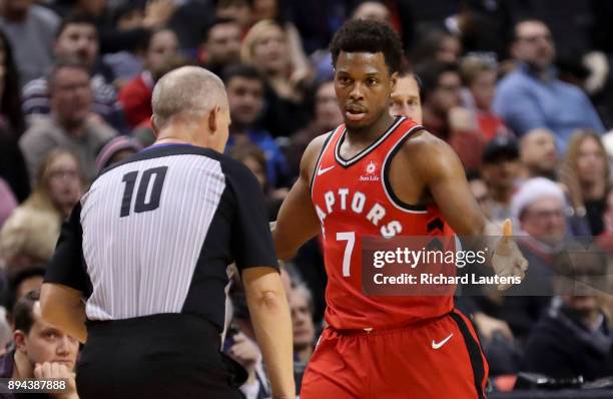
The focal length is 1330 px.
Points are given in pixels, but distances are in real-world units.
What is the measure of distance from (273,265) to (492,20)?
10.3 meters

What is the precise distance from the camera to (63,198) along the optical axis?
8430mm

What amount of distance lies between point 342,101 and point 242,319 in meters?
2.22

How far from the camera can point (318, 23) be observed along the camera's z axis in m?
13.6

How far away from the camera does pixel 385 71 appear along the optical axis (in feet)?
17.5

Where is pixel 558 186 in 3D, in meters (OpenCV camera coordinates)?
(1.92, -0.10, 10.16)

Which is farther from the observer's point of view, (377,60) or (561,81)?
(561,81)

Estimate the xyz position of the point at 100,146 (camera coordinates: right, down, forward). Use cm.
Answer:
(-143, -37, 923)

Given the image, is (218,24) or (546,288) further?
(218,24)

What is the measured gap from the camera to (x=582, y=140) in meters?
10.6

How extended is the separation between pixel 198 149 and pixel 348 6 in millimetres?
9544

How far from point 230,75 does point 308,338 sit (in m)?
3.04

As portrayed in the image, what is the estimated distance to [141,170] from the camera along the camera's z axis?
4.55m

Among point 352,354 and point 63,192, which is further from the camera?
point 63,192

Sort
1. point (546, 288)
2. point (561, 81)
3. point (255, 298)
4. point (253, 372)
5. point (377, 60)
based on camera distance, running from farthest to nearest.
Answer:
point (561, 81)
point (546, 288)
point (253, 372)
point (377, 60)
point (255, 298)

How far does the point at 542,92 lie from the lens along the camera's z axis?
1209 centimetres

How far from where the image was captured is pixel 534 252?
8469 millimetres

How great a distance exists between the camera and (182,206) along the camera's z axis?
14.6 feet

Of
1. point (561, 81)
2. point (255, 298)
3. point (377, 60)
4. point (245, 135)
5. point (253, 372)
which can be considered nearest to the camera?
point (255, 298)

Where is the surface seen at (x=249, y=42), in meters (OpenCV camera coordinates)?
(-0.48, -1.34, 11.39)

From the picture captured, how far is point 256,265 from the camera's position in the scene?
14.8ft

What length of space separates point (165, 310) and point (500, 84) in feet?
28.6

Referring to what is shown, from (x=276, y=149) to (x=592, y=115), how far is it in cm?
385
